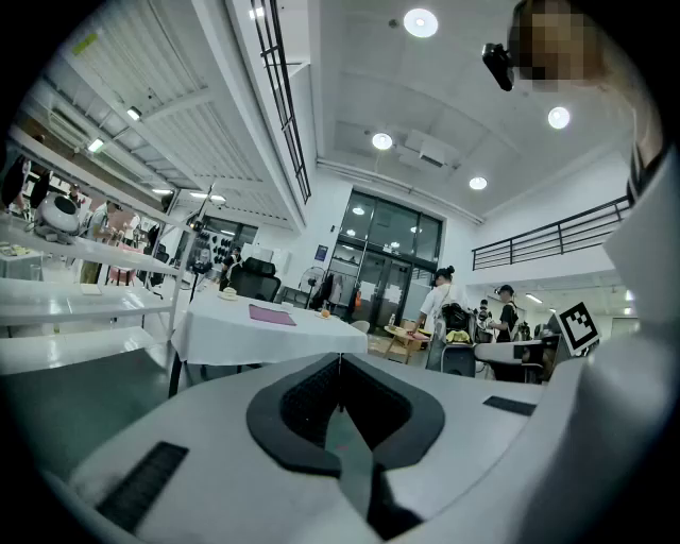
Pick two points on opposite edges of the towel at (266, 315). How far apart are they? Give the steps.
True span ≈ 29.1 cm
Opposite edges: (248, 311), (293, 321)
Span in the image = √((293 − 248)² + (321 − 311)²) = 46 px
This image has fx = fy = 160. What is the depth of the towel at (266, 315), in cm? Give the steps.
Distance from the camera = focal length × true span / span in the image = 160 × 29.1 / 46 = 101.2 cm
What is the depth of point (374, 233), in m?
5.137
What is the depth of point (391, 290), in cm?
495.4
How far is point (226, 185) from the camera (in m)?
2.804
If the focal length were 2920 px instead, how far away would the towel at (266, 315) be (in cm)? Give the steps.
Distance from the camera = focal length × true span / span in the image = 2920 × 29.1 / 46 = 1847.2 cm
